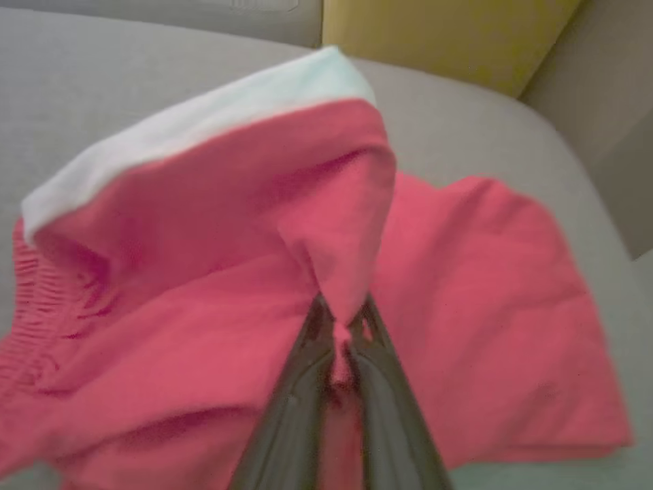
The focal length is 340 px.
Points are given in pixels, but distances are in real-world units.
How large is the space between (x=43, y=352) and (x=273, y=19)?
528 millimetres

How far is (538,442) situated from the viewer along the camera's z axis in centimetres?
16.1

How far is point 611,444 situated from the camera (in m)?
0.17

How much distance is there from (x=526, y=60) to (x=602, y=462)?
1.628 feet

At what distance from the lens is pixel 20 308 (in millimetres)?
162

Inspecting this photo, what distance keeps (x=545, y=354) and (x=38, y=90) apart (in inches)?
15.34

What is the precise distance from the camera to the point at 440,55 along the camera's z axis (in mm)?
460

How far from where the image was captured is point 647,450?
0.589ft

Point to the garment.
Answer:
(209,239)

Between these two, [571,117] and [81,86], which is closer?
[81,86]

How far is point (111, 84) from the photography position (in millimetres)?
276

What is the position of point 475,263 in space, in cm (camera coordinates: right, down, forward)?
(9.1, 1.1, 20.2)

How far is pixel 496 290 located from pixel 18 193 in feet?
0.95

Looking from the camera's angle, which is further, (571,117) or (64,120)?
(571,117)

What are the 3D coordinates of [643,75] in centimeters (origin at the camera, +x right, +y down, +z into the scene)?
(33.9, -18.3, 34.6)

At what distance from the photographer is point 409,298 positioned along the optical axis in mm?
175

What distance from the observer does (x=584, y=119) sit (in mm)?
417

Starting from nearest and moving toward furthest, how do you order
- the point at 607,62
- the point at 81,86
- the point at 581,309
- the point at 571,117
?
1. the point at 581,309
2. the point at 81,86
3. the point at 607,62
4. the point at 571,117
